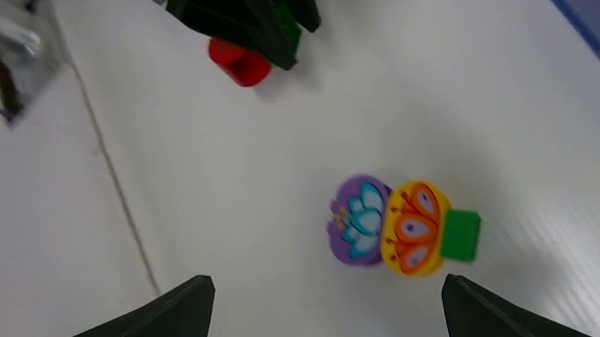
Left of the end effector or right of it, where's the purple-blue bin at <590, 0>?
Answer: My answer: right.
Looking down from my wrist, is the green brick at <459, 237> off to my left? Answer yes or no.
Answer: no
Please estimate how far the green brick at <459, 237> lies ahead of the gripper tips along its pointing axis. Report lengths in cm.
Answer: 8.0 centimeters more.
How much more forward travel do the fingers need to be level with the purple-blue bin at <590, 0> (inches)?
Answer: 6.6 inches ahead.
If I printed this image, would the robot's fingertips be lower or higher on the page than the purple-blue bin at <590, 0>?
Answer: In the image, the robot's fingertips appear lower than the purple-blue bin at <590, 0>.
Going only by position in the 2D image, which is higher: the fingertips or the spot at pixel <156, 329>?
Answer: The fingertips are higher in the 2D image.
